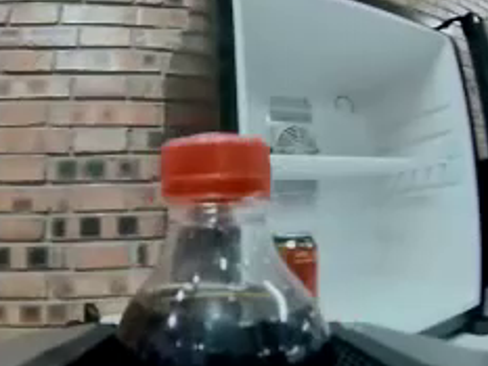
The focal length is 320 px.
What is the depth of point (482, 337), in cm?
33.9
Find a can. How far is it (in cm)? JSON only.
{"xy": [298, 247], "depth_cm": 36.3}
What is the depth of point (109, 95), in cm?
65.2
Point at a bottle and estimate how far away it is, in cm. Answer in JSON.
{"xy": [225, 356], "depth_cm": 7.7}
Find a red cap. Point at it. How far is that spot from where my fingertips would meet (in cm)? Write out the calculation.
Where the fingertips would meet: pixel (232, 316), depth ≈ 11.0 cm
Red cap: pixel (200, 166), depth ≈ 8.9 cm
Ahead = object depth - fingertip depth = 8.9 - 11.0 = -2.1 cm
Right of the fingertips ≈ -1.1 cm
Down from the fingertips ≈ -5.5 cm
Total distance = √(ahead² + right² + down²) = √((-2.1)² + (-1.1)² + (-5.5)²) = 6.0 cm
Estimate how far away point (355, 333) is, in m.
0.101
